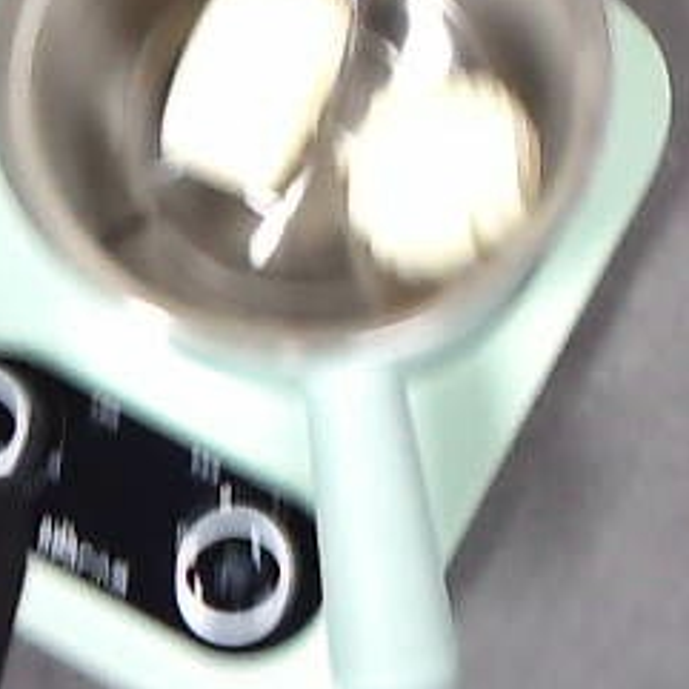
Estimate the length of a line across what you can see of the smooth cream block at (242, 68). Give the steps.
True span ~ 3.9 cm
Edge pixels: (186, 40), (321, 108)
Span in pixels = sqrt((321 - 186)**2 + (108 - 40)**2) = 151 px
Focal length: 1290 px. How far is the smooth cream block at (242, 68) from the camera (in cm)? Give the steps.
Depth = focal length * true span / span in pixels = 1290 * 3.9 / 151 = 33.3 cm
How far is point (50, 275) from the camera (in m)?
0.388
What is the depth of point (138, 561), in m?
0.368
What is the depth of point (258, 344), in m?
0.296
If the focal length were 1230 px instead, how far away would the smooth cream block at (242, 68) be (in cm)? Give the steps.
Depth = focal length * true span / span in pixels = 1230 * 3.9 / 151 = 31.8 cm
